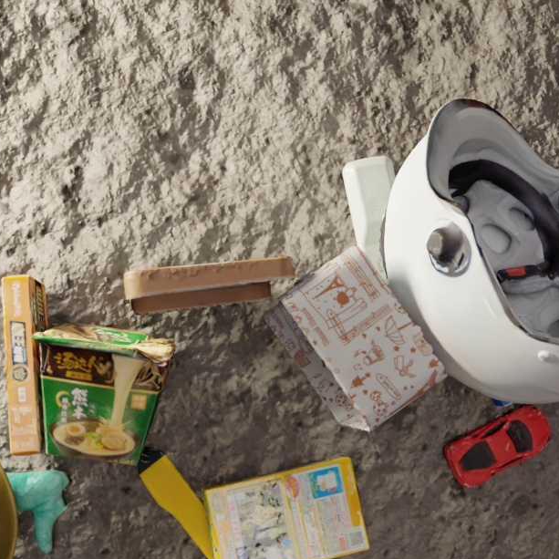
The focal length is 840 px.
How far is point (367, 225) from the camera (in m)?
0.79
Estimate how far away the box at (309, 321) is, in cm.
71.1
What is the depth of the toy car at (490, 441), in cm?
79.5
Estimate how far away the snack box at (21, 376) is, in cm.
74.1
